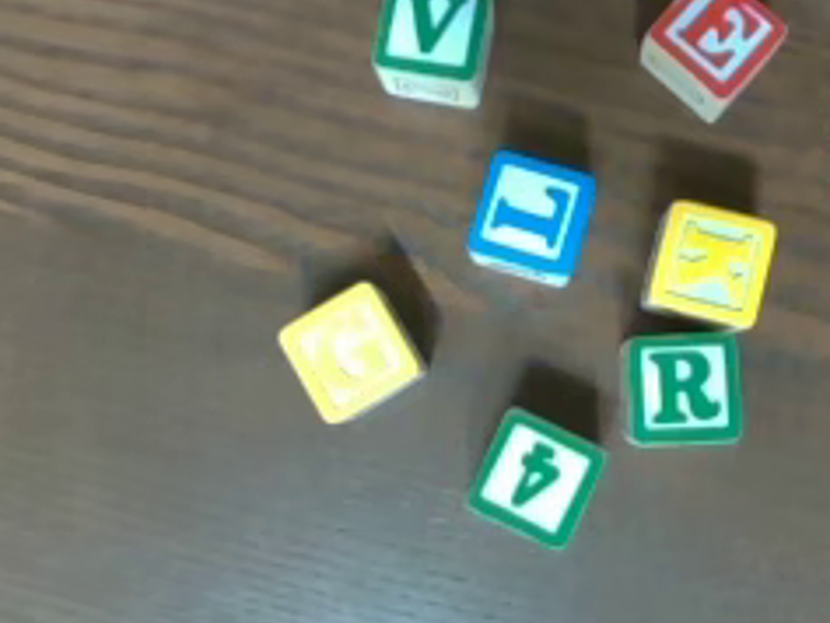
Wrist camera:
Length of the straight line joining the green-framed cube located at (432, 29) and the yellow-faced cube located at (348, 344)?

The distance is about 0.093 m.

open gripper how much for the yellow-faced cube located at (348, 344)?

About 0.031 m, judging by the image.

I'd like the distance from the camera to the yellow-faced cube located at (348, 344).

0.318 m or so.

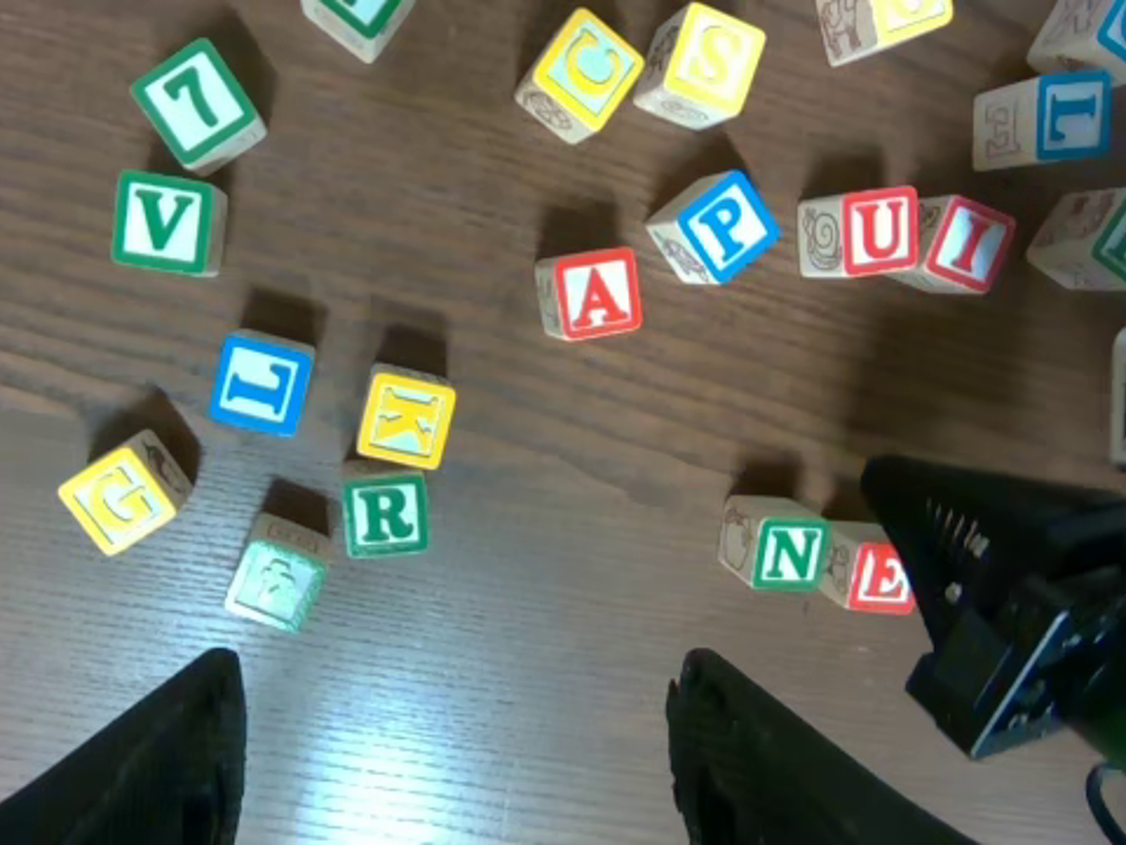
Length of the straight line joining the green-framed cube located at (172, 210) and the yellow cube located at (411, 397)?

The distance is about 0.100 m.

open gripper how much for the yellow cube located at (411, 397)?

About 0.031 m, judging by the image.

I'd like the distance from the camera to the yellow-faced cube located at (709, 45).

0.259 m or so.

